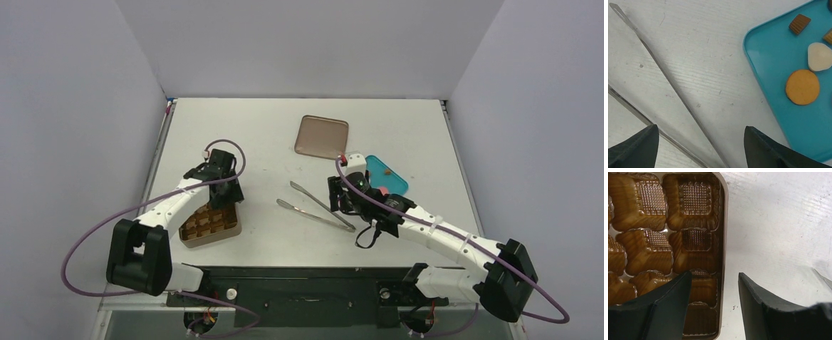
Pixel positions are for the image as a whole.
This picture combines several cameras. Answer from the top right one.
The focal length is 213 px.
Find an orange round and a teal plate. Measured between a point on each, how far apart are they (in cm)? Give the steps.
Orange round: at (802, 86), depth ≈ 25.8 cm
Teal plate: at (811, 128), depth ≈ 26.4 cm
Gap across the image ≈ 5.4 cm
Depth gap = 26.4 - 25.8 = 0.6 cm
Distance = sqrt(gap across the image^2 + depth gap^2) = sqrt(5.4^2 + 0.6^2) = 5.4 cm
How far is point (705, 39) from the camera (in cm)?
28.1
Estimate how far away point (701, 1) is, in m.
0.284
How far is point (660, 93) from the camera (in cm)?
28.2
